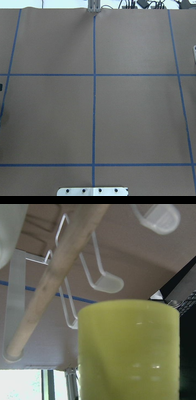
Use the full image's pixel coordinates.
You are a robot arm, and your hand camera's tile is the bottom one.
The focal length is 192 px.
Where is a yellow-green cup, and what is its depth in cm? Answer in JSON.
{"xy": [129, 350], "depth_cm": 9.8}
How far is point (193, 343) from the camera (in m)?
0.49
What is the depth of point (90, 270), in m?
0.36
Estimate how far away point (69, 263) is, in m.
0.12
